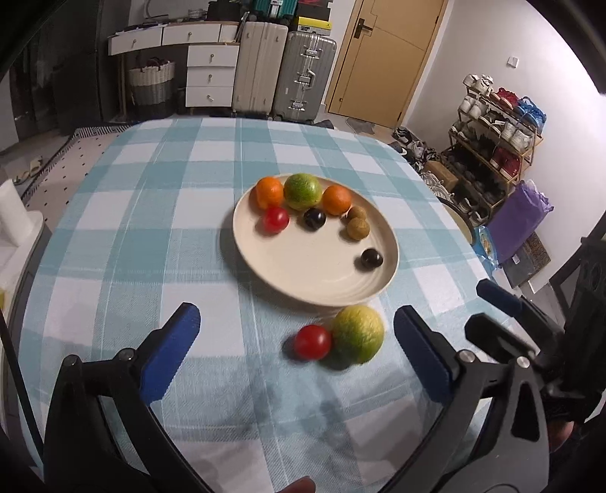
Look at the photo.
camera-to-checked tablecloth at x=152, y=228 distance: 26 centimetres
distance from camera to the point at x=393, y=363: 22 centimetres
estimated 3D distance, the point at x=469, y=293 to the checked tablecloth at x=152, y=228: 51 centimetres
further back: the point at x=255, y=196 or the point at x=395, y=364: the point at x=255, y=196
far object the point at x=364, y=66 vs the point at x=469, y=293: the point at x=364, y=66
